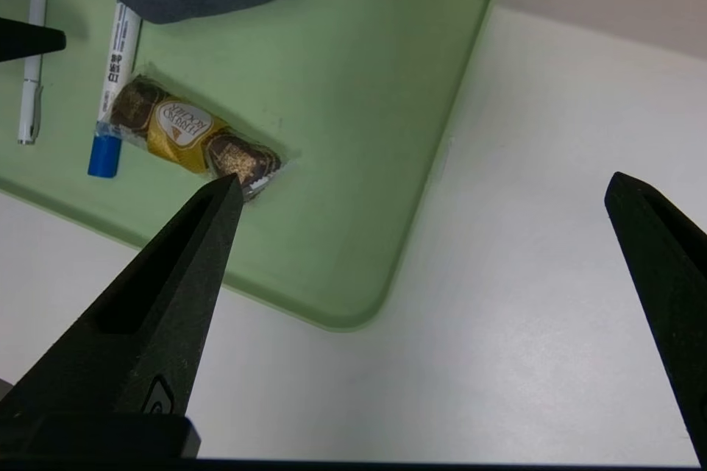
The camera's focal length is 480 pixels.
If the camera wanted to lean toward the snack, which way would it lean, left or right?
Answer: left
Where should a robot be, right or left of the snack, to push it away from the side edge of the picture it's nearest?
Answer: left
